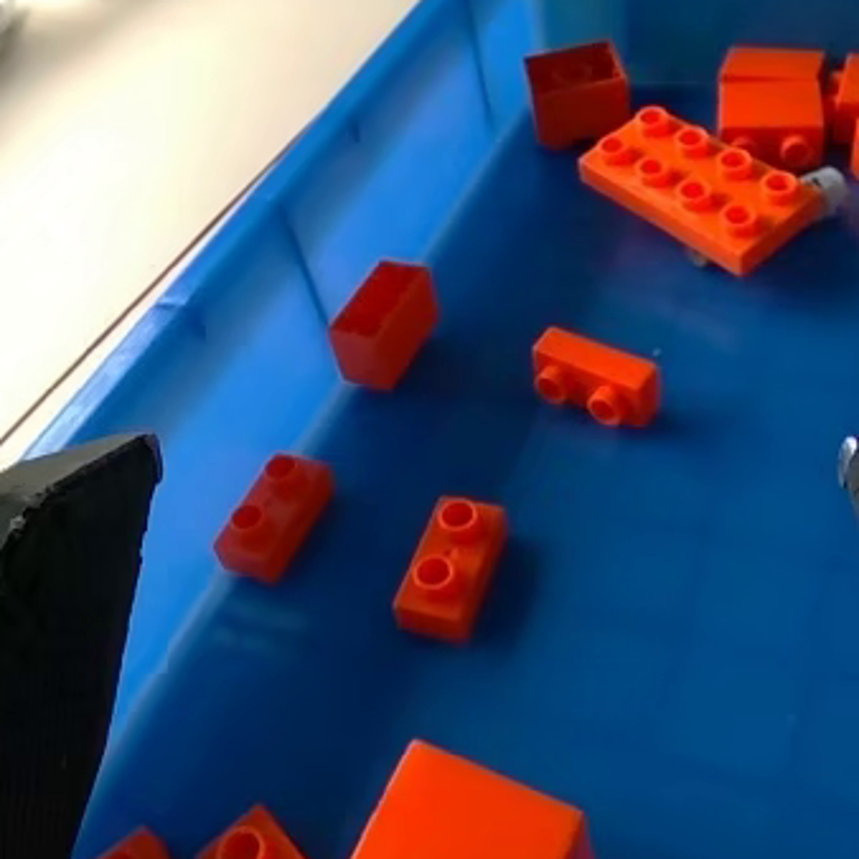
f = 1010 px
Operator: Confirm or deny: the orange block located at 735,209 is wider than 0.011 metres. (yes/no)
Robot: yes
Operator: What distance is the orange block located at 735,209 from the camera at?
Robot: approximately 255 millimetres
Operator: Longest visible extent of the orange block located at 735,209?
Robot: approximately 57 millimetres
